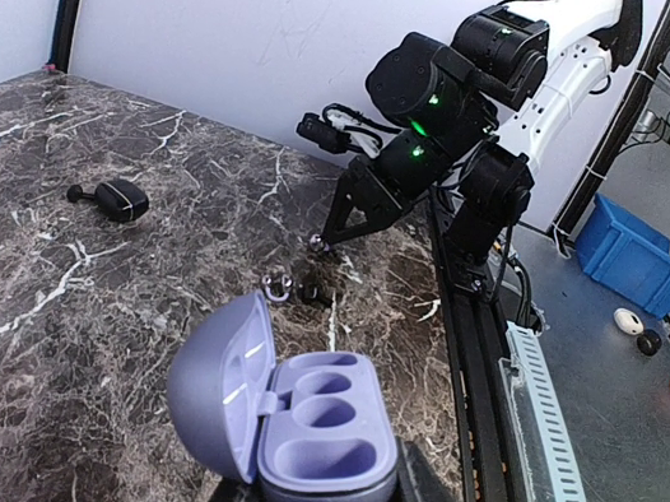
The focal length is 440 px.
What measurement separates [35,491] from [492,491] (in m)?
0.300

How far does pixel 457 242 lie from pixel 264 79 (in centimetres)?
41.4

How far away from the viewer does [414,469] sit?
3.07 inches

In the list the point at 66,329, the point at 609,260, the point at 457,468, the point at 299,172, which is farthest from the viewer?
the point at 609,260

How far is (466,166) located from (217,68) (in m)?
0.455

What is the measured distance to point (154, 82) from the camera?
70.5 cm

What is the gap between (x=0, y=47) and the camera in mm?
507

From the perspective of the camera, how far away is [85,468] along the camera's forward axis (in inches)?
7.72

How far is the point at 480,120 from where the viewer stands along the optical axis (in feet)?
1.148

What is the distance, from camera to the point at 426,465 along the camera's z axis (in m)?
0.080

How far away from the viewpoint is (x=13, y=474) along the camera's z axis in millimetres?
170

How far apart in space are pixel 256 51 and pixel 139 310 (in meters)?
0.519

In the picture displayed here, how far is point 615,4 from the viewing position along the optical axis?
36.9 cm

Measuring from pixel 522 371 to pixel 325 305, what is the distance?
21.2 centimetres

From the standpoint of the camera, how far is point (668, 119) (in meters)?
0.714

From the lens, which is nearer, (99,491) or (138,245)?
(99,491)

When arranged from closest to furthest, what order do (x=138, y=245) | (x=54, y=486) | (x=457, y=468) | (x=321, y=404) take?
(x=321, y=404) → (x=54, y=486) → (x=457, y=468) → (x=138, y=245)

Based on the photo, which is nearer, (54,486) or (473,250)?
(54,486)

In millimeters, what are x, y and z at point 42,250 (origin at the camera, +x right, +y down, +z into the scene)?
(-243, 2, 308)

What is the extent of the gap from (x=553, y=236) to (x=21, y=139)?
86.6 centimetres

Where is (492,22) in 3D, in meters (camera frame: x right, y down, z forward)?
(0.138, -0.195, 0.325)

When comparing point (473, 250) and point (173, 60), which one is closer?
point (473, 250)

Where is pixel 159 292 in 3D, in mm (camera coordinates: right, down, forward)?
(-139, 34, 328)
